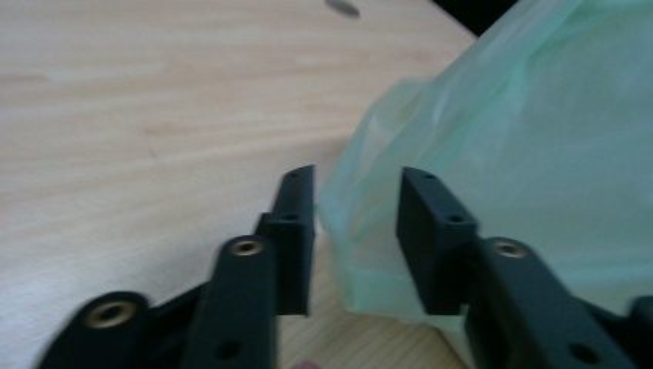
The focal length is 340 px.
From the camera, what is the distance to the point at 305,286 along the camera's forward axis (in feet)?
0.263

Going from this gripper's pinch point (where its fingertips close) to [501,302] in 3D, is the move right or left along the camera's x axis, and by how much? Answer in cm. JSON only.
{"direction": "right", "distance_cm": 2.1}

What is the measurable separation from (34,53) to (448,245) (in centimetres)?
25.4

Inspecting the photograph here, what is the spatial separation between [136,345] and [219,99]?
7.93 inches

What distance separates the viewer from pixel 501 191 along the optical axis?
16.7cm

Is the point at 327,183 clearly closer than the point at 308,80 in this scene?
Yes

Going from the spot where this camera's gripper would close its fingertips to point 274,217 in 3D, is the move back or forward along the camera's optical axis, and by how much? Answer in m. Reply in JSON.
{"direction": "back", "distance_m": 0.035}

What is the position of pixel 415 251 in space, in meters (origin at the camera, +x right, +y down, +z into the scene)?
(0.024, 0.018, 0.090)

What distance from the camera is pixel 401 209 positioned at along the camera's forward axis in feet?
0.345

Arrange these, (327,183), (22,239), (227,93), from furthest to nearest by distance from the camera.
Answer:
1. (227,93)
2. (327,183)
3. (22,239)

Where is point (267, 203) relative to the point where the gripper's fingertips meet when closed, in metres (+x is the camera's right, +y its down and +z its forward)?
(-0.043, 0.003, 0.074)

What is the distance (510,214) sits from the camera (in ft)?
0.542

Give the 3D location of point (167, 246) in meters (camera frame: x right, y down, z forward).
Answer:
(-0.074, 0.029, 0.154)

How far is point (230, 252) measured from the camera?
0.069 meters

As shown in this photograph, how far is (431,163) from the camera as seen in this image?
0.173 meters

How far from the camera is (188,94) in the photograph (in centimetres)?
22.2

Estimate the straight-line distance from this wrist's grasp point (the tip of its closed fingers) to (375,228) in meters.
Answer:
0.062

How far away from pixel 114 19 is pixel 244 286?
272 millimetres

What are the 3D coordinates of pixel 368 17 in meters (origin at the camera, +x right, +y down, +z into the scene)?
(0.054, -0.215, 0.428)

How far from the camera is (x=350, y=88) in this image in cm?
30.1

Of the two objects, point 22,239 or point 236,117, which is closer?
point 22,239

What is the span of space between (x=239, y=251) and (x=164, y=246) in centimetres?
10.1

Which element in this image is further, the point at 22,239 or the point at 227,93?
the point at 227,93

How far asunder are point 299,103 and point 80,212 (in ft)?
0.527

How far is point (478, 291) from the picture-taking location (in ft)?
0.231

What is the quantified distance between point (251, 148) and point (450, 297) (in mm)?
161

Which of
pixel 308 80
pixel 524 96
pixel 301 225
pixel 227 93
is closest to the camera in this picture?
pixel 301 225
